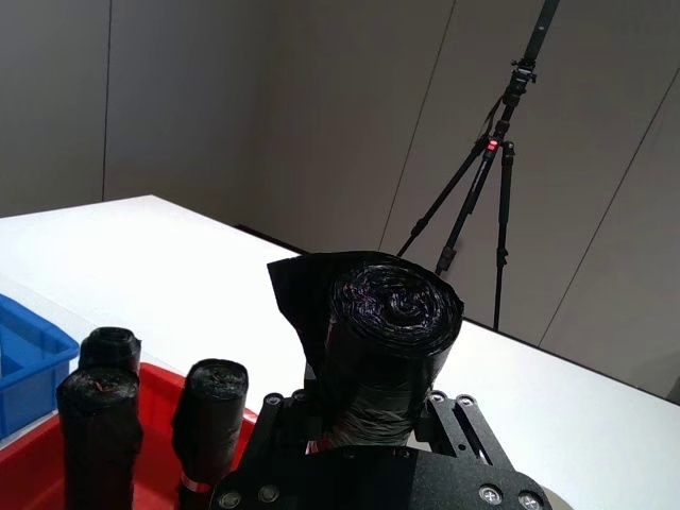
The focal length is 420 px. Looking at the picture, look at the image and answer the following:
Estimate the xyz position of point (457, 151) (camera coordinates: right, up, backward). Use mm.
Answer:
(528, 485, -1900)

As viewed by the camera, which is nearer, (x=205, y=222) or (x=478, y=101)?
(x=205, y=222)

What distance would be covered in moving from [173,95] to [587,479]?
75.05 inches

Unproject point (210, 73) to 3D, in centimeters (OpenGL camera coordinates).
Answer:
(-60.2, 84.7, -191.1)

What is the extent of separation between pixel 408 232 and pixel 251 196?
945mm

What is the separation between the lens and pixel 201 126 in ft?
6.408

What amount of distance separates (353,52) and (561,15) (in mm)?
860

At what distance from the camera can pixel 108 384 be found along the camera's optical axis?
0.272m

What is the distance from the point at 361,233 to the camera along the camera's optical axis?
2193 millimetres

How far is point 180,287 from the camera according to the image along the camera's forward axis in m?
0.734

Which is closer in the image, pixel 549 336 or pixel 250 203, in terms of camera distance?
pixel 549 336

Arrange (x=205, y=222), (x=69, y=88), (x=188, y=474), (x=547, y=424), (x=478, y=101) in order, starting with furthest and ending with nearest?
(x=478, y=101), (x=69, y=88), (x=205, y=222), (x=547, y=424), (x=188, y=474)

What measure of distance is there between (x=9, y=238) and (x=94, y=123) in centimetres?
100.9

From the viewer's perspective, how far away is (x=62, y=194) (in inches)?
60.83

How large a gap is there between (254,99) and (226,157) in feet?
1.122

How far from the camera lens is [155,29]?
1648mm

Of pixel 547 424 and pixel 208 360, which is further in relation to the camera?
pixel 547 424

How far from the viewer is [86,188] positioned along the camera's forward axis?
1.618 metres

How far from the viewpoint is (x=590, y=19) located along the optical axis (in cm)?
154.1

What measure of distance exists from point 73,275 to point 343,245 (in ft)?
5.370

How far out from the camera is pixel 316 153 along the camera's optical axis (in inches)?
84.69

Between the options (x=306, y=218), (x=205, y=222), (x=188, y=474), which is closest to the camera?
(x=188, y=474)

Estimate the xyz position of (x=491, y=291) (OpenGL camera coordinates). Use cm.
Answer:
(72.4, -16.5, -201.6)
